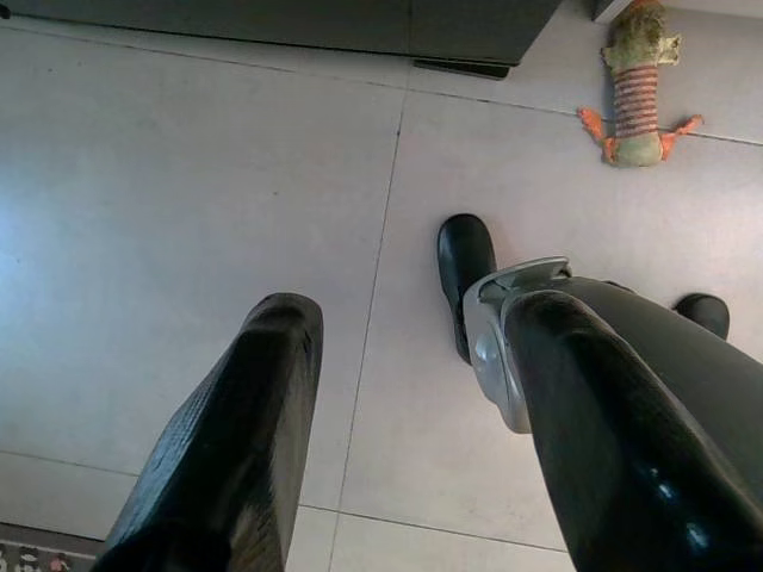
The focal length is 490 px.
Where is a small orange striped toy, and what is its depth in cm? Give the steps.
Position in the image: (639, 48)
Endpoints: (615, 24), (653, 163)
Size in the image = sqrt((653 - 615)^2 + (163 - 24)^2) = 144 px
Real size: about 16.6 cm
Depth = focal length * real size / size in the image = 490 * 16.6 / 144 = 56.5 cm
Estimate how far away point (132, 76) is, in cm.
60.5
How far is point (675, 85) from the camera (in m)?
0.573
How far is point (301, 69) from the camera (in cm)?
59.2
